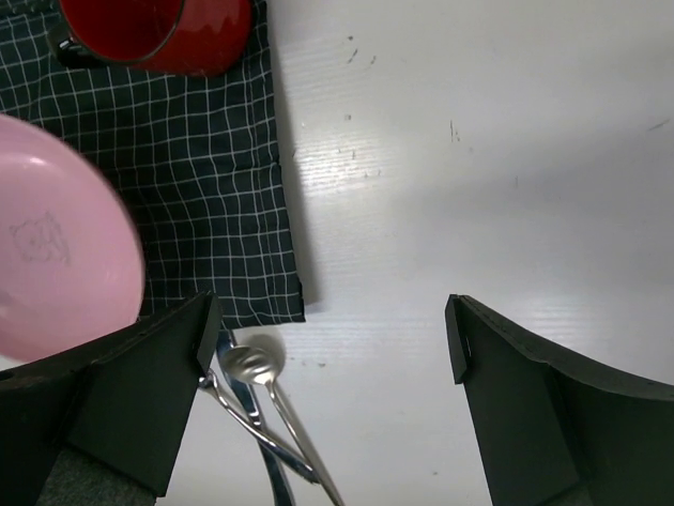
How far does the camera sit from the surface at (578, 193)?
Approximately 10.6 inches.
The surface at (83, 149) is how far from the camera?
Approximately 13.7 inches.
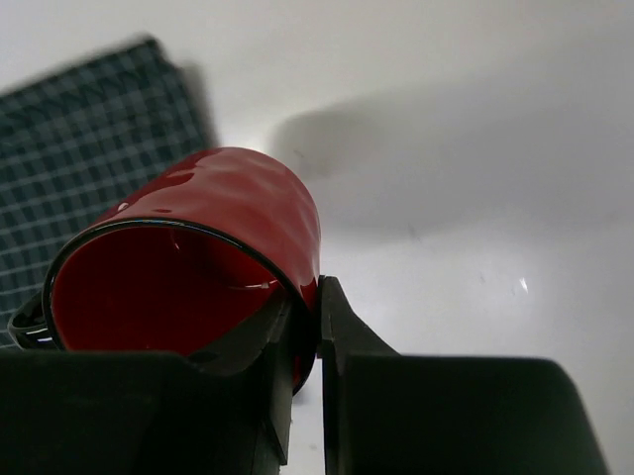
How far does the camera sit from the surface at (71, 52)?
Approximately 10.1 inches.
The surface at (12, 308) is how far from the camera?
Approximately 12.6 inches.
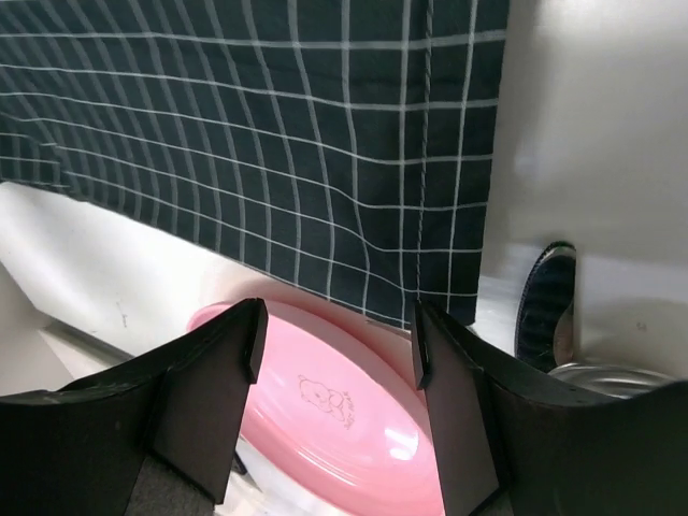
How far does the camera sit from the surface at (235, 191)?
Approximately 8.1 inches.
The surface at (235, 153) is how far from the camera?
Approximately 7.5 inches.
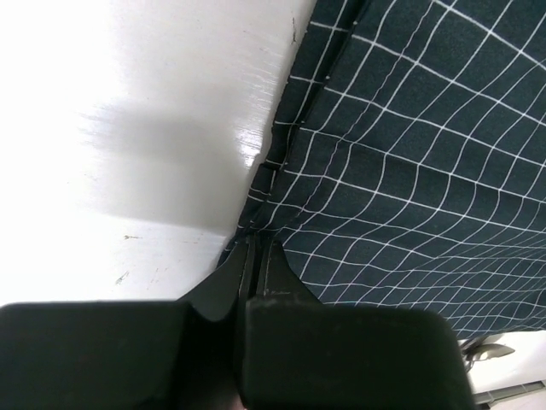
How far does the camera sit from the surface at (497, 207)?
Approximately 6.8 inches.
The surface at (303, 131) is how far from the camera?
Approximately 4.8 inches.
